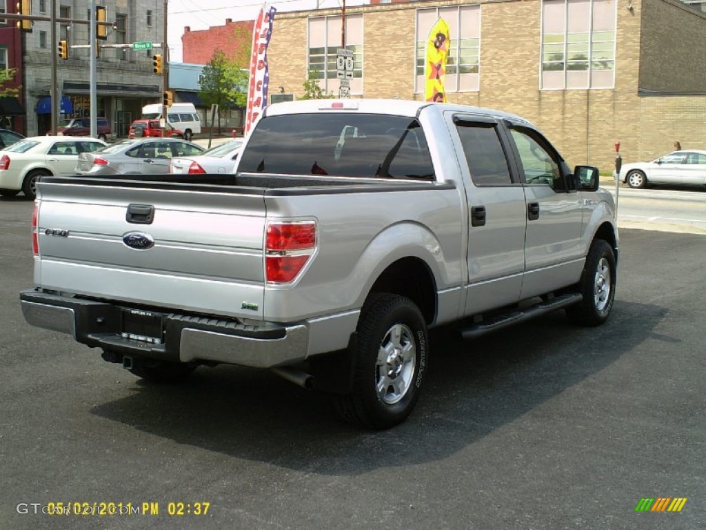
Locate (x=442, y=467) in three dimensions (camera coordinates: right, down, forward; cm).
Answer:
(48, 109, 472)

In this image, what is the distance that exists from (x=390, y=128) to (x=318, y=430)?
2.26 meters

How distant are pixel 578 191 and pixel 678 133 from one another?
3494cm

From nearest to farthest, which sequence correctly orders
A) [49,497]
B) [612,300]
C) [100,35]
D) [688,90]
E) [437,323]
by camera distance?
[49,497]
[437,323]
[612,300]
[100,35]
[688,90]

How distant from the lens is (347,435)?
17.2ft

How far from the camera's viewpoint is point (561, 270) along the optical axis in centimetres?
749

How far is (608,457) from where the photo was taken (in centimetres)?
491

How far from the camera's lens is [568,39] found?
1668 inches

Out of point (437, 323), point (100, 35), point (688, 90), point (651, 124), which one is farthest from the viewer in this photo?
point (688, 90)

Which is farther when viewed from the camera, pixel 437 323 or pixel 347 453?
pixel 437 323

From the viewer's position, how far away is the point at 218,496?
4.29 metres

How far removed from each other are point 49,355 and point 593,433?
423 cm

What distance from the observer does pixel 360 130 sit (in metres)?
6.41

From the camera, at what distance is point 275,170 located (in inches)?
264

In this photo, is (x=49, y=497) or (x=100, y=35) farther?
(x=100, y=35)

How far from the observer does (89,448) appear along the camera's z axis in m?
4.94

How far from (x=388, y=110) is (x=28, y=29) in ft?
87.5

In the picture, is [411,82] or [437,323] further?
[411,82]

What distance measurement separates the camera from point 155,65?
36.2m

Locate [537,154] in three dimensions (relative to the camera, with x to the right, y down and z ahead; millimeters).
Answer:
(1567, -940, 7480)

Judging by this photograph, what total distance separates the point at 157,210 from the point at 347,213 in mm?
1055

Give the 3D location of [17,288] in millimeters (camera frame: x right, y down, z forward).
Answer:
(-3756, 266, 9859)

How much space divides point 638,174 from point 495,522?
30485 millimetres
